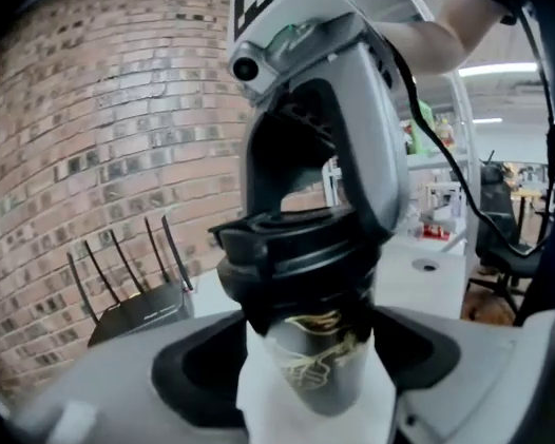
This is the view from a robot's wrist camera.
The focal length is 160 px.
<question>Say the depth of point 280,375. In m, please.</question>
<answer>0.148</answer>
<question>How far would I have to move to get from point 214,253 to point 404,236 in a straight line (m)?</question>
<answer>0.871</answer>
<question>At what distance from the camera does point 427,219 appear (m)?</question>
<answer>0.641</answer>
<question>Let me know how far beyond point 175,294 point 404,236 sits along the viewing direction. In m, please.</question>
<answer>0.336</answer>
